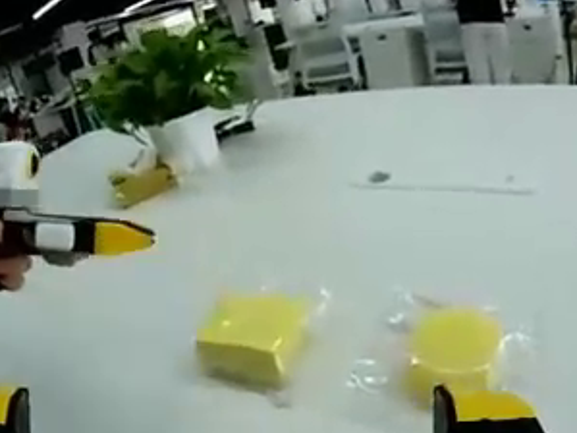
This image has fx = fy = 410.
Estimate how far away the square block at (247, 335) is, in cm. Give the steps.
Actual size ≈ 9.1 cm
Edge pixels: (203, 324), (299, 348)
Size in pixels = √((299 − 203)² + (348 − 324)²) = 99 px
Depth = focal length × actual size ÷ size in pixels = 410 × 9.1 ÷ 99 = 37.7 cm
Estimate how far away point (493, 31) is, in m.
2.131
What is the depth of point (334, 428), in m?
0.276
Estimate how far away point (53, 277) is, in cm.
65.0
